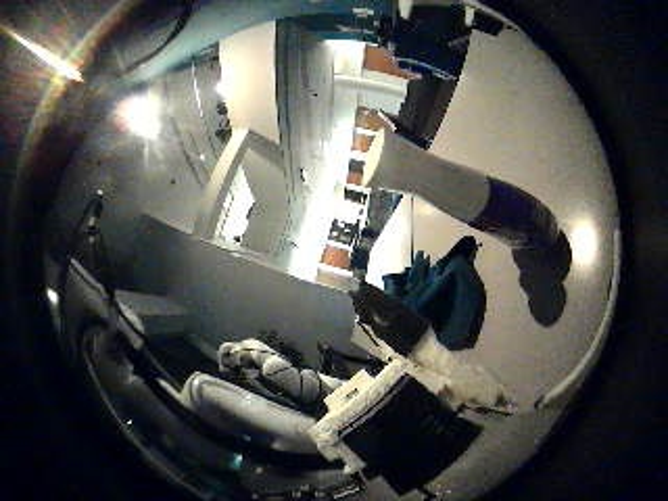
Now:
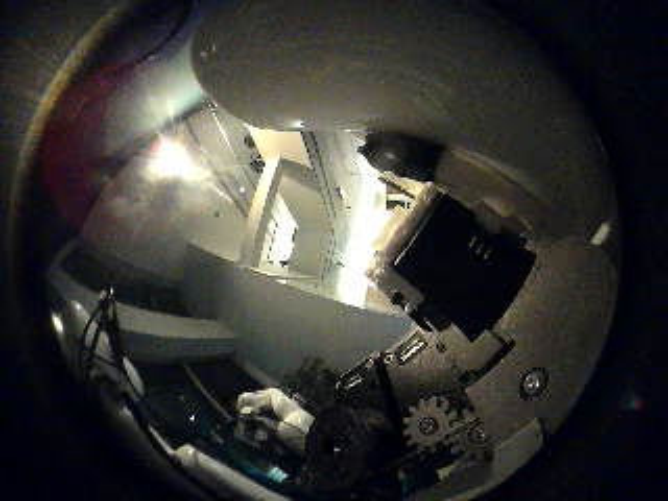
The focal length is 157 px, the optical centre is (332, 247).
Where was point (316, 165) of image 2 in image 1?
[284, 143]
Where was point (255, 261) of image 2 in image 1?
[211, 234]
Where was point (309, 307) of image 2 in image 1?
[264, 282]
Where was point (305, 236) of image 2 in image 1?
[261, 214]
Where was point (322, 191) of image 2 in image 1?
[286, 169]
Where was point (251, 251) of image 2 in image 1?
[207, 223]
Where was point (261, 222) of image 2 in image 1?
[220, 193]
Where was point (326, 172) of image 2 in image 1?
[293, 151]
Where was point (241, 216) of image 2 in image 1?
[197, 184]
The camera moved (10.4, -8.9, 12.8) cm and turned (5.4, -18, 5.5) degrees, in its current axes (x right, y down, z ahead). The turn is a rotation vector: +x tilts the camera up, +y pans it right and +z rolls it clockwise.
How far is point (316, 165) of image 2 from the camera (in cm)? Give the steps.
In image 1: (284, 143)
Lens distortion: too large to triangulate
Estimated depth ≈ 299.9 cm
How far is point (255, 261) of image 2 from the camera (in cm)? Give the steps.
In image 1: (211, 234)
Lens distortion: too large to triangulate
Estimated depth ≈ 265.1 cm
